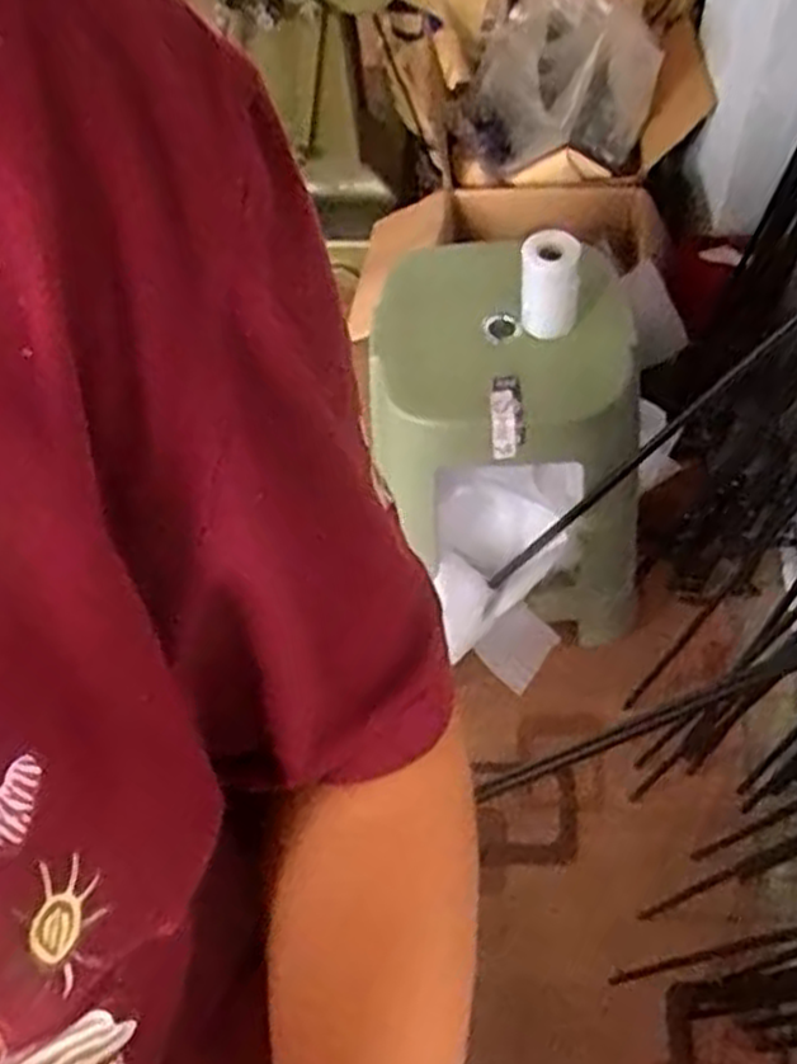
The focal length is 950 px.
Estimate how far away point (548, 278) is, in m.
1.002
